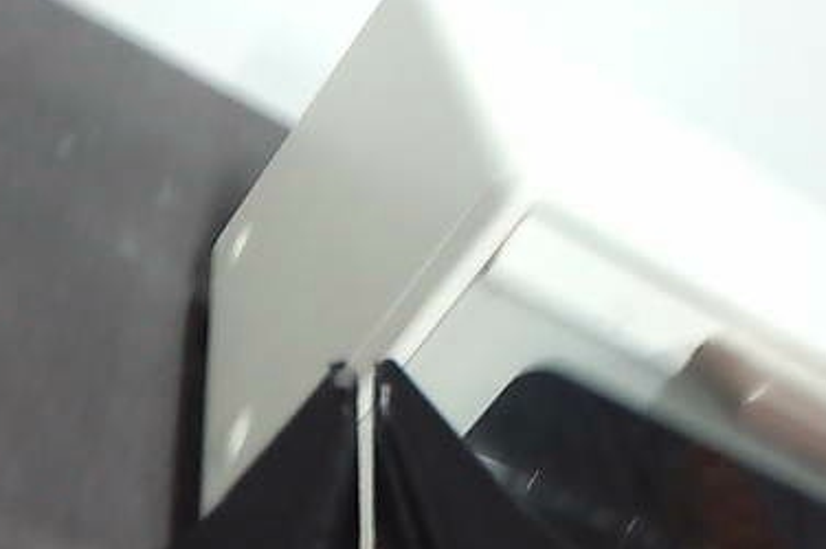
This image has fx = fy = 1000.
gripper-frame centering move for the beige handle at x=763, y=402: right: 0.109 m, down: 0.090 m
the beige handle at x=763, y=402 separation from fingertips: 0.185 m
